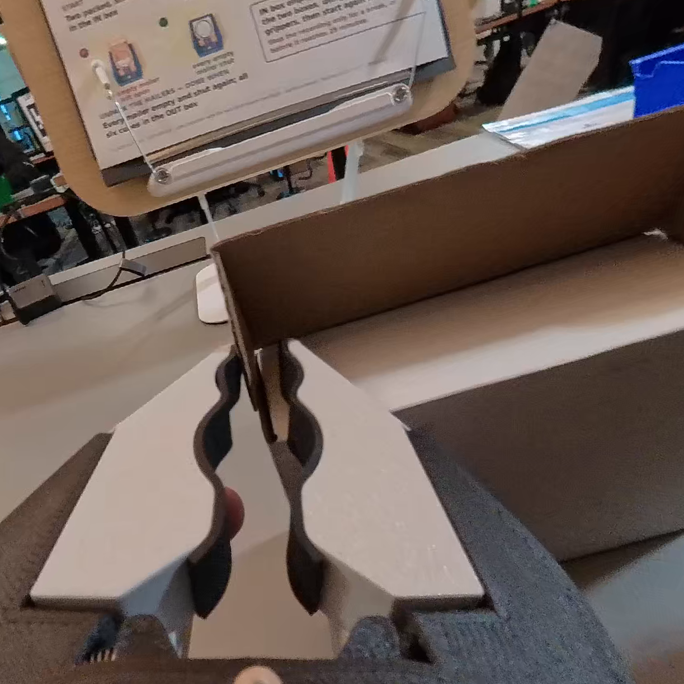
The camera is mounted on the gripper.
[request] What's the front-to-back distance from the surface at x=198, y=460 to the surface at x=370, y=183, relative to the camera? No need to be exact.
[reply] The gap is 25 in.
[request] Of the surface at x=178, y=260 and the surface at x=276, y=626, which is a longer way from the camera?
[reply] The surface at x=178, y=260, I'd say.
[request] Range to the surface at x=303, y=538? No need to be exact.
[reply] Around 3 in.
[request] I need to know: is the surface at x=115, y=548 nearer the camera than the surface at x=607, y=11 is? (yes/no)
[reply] yes
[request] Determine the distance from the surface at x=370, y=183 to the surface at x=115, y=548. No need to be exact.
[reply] Just about 28 in.
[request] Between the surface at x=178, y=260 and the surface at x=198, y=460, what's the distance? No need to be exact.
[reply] Somewhere around 23 in.
